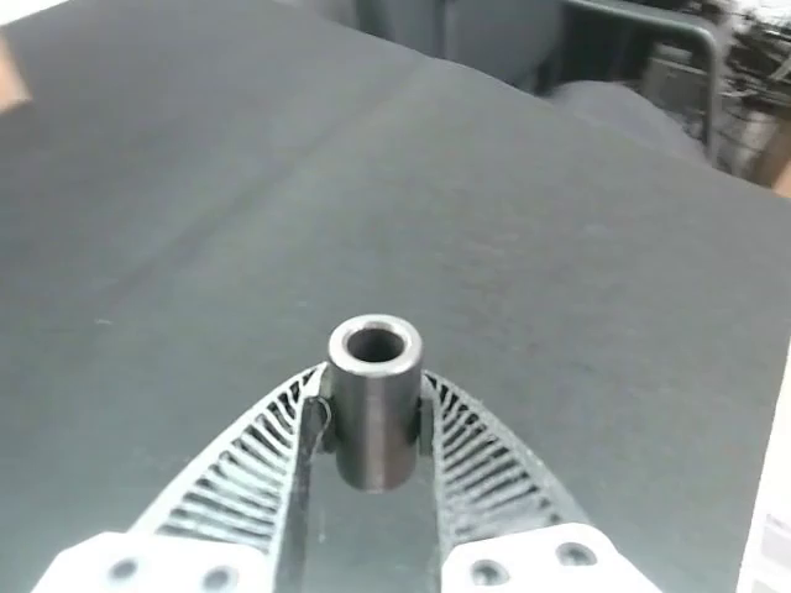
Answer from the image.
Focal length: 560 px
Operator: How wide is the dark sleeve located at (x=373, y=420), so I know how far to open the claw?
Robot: 2 centimeters.
